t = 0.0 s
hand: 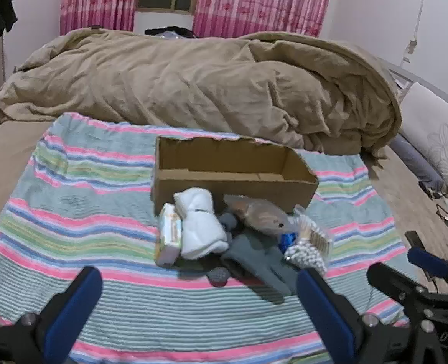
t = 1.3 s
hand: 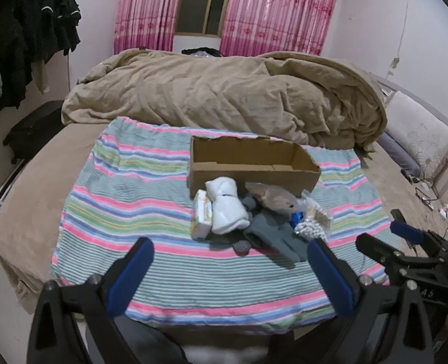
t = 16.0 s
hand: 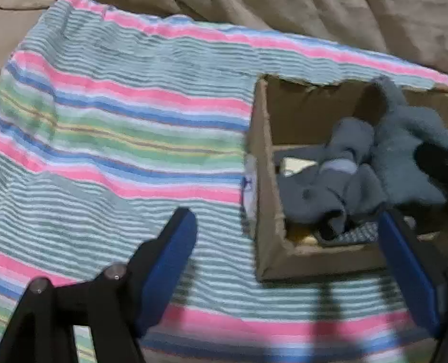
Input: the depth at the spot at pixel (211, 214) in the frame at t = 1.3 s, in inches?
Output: The depth of the spot at pixel (211, 214) in the frame at t = 1.3 s is 10.3 in.
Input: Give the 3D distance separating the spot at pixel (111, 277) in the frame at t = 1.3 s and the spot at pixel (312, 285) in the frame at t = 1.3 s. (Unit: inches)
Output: The spot at pixel (111, 277) in the frame at t = 1.3 s and the spot at pixel (312, 285) in the frame at t = 1.3 s are 11.6 in apart.
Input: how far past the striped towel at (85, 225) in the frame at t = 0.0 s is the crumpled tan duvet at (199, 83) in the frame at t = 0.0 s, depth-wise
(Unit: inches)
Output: The crumpled tan duvet at (199, 83) in the frame at t = 0.0 s sits deeper in the scene than the striped towel at (85, 225) in the frame at t = 0.0 s, by 9.9 in.
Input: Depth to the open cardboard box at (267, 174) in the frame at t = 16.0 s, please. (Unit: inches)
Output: Measured from the camera, the open cardboard box at (267, 174) in the frame at t = 16.0 s is 5.8 in away.
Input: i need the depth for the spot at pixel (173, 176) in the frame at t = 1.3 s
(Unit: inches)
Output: The spot at pixel (173, 176) in the frame at t = 1.3 s appears at a camera distance of 15.7 in.
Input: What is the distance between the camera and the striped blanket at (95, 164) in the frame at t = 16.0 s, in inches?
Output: The camera depth at the striped blanket at (95, 164) in the frame at t = 16.0 s is 8.7 in.
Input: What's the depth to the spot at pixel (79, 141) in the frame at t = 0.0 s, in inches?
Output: The spot at pixel (79, 141) in the frame at t = 0.0 s sits 15.8 in from the camera.
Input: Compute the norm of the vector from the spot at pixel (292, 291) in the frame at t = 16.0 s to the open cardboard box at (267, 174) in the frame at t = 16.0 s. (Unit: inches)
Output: The distance from the spot at pixel (292, 291) in the frame at t = 16.0 s to the open cardboard box at (267, 174) in the frame at t = 16.0 s is 3.1 in.
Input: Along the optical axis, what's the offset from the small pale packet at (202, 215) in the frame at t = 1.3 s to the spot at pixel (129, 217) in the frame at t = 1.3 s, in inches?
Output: The spot at pixel (129, 217) in the frame at t = 1.3 s is more remote from the camera than the small pale packet at (202, 215) in the frame at t = 1.3 s by 1.6 in.
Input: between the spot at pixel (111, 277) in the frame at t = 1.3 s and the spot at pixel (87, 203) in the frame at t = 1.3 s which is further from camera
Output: In terms of distance to the camera, between the spot at pixel (111, 277) in the frame at t = 1.3 s and the spot at pixel (87, 203) in the frame at t = 1.3 s the larger belongs to the spot at pixel (87, 203) in the frame at t = 1.3 s.
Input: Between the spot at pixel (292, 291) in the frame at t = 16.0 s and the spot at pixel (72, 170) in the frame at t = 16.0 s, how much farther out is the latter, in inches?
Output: The camera's distance to the spot at pixel (72, 170) in the frame at t = 16.0 s is greater than its distance to the spot at pixel (292, 291) in the frame at t = 16.0 s by 1.8 in.
